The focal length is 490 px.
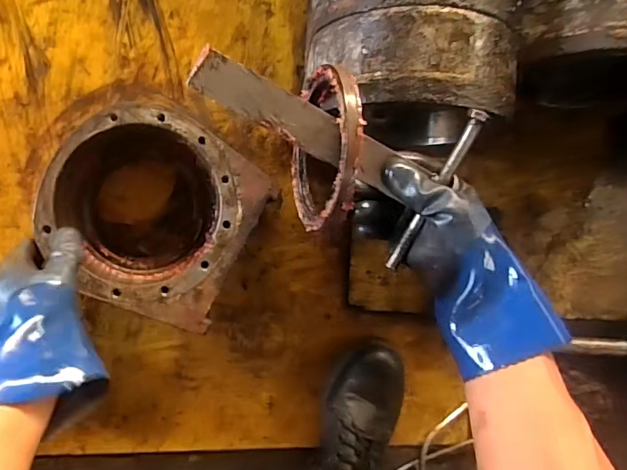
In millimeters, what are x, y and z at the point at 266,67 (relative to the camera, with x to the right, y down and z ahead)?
(-66, -232, 660)

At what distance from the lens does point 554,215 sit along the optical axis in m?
0.760

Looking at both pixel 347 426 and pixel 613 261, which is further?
pixel 613 261

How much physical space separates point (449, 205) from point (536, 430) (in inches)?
6.60

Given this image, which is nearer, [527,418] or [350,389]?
[527,418]

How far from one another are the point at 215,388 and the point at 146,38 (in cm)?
46.7

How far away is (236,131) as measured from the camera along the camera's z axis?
25.37 inches

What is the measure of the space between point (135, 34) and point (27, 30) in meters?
0.132

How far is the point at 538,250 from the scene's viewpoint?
0.749 m

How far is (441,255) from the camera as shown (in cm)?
42.0

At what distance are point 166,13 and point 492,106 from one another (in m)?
0.426

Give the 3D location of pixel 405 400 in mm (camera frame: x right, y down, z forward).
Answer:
(123, 225, 705)

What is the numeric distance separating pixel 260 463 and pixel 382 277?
0.292 m

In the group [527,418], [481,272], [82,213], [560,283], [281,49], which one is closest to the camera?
[527,418]

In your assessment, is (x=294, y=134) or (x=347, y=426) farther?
(x=347, y=426)

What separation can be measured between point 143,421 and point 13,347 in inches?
11.27

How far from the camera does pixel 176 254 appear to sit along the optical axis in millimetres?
623

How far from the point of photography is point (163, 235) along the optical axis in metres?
0.626

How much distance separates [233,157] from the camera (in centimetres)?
54.6

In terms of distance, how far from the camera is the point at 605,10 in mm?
519

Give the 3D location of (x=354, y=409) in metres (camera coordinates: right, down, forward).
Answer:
(0.049, 0.214, 0.631)

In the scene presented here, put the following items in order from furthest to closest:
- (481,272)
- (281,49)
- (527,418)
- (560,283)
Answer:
(560,283) > (281,49) > (481,272) > (527,418)

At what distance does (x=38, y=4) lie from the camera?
0.573 meters
